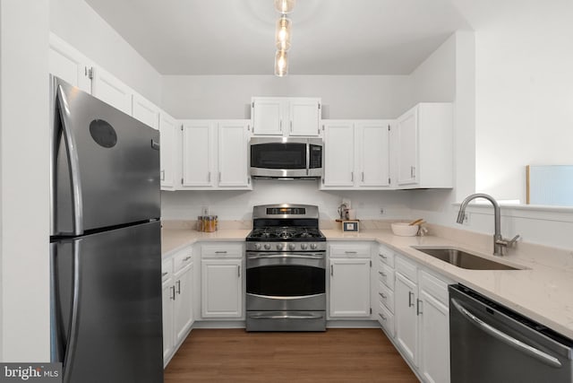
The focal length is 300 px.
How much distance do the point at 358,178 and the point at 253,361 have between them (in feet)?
6.82

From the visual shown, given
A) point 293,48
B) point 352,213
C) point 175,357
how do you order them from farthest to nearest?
point 352,213, point 293,48, point 175,357

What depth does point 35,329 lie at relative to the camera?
657 millimetres

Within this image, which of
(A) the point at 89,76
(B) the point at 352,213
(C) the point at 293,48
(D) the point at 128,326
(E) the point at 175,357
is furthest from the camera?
(B) the point at 352,213

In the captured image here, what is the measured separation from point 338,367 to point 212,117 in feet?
9.58

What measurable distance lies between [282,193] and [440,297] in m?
2.19

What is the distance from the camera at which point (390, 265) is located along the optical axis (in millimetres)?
2574

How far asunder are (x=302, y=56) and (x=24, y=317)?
9.86ft

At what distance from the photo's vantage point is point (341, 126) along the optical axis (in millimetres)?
3311

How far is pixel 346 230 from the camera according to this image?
131 inches

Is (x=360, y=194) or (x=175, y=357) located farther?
(x=360, y=194)

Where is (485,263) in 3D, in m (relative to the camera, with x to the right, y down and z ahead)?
(1.35, 0.48, 2.00)

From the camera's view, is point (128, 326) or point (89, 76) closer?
point (128, 326)

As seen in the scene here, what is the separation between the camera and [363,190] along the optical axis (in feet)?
11.7

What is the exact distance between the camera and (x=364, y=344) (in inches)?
104

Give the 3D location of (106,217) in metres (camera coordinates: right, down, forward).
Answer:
(-0.60, 0.09, 0.99)

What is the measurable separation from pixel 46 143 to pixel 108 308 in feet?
1.93

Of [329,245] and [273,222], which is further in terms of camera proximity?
[273,222]

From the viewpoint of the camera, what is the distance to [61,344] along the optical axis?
81 centimetres

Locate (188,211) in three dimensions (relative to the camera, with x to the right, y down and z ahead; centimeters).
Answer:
(-118, 24, 356)

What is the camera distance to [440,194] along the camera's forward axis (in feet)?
9.56

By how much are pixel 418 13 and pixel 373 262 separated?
220cm

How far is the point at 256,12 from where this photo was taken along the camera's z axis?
228cm
